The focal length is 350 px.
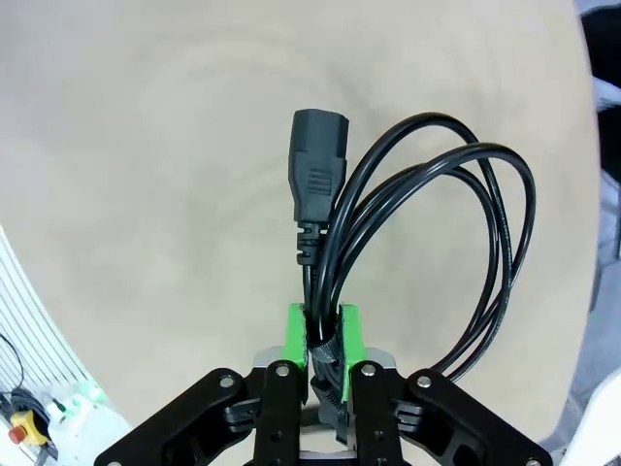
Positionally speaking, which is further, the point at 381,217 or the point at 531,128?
the point at 531,128

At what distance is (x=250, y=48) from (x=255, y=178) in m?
0.10

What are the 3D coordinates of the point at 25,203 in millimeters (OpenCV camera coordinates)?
(-270, -36, 251)

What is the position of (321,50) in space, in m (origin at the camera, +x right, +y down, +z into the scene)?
(0.007, -0.135, 0.224)

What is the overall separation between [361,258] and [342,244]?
16.1 centimetres

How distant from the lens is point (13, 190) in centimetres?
24.5

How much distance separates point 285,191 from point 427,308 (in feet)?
0.56

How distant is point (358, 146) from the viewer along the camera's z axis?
0.25 metres

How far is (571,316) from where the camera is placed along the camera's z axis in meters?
0.33

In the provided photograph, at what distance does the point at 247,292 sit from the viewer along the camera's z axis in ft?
0.97

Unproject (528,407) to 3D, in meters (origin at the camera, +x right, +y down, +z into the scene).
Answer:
(0.310, 0.238, 0.396)

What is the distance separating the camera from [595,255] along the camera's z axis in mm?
301

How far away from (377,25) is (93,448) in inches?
28.42

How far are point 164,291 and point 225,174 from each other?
0.12 metres

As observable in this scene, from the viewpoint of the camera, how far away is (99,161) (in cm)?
24.4

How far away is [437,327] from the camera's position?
0.32 meters

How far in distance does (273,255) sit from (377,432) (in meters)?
0.21

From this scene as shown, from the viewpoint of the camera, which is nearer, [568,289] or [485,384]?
[568,289]

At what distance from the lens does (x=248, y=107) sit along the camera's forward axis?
0.778 feet

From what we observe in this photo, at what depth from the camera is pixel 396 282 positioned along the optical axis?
0.30 metres

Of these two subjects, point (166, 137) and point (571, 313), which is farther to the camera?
point (571, 313)

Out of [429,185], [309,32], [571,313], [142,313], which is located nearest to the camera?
[309,32]

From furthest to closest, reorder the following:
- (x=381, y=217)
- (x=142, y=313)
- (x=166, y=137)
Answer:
(x=142, y=313), (x=166, y=137), (x=381, y=217)
